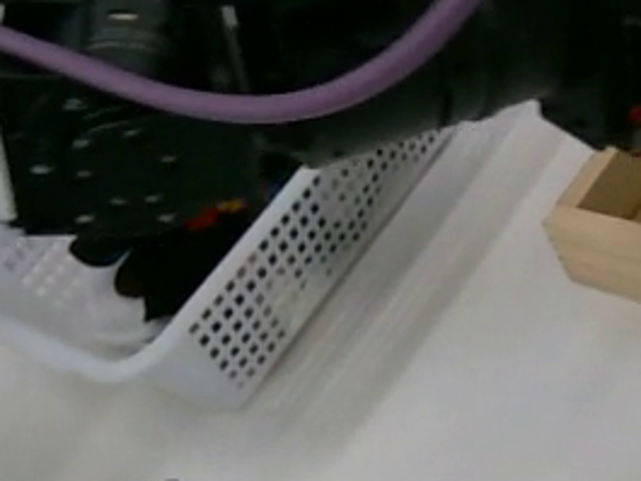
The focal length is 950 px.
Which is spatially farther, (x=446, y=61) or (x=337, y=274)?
(x=337, y=274)

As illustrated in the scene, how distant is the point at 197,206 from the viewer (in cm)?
32.1

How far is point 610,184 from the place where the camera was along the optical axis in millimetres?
528

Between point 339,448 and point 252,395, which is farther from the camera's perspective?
point 252,395

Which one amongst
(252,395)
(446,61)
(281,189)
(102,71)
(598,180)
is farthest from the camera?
(252,395)

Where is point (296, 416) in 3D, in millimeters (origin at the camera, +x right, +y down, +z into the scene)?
(-15, 108, 584)

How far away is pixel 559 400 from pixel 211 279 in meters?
0.201

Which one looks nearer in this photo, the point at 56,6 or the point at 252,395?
the point at 56,6

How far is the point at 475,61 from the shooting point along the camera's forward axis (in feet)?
1.045

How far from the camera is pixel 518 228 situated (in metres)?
0.598

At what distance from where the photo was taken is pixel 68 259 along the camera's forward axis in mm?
746

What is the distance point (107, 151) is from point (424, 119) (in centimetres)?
10.1

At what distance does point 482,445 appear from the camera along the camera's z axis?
49.8cm

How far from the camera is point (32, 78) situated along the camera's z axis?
296mm

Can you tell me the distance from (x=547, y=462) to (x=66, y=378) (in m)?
0.398

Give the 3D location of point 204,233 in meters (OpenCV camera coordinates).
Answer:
(-0.079, -0.003, 0.695)

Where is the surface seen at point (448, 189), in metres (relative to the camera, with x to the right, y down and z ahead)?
(0.089, -0.035, 0.661)

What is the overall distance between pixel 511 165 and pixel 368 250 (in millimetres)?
113

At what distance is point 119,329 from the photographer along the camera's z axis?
69.6cm

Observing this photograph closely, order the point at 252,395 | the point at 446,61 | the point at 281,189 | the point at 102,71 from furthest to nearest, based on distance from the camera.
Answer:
1. the point at 252,395
2. the point at 281,189
3. the point at 446,61
4. the point at 102,71

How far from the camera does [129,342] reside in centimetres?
68.0

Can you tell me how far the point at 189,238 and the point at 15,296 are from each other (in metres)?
0.133

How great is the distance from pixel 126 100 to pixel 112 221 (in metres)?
0.043
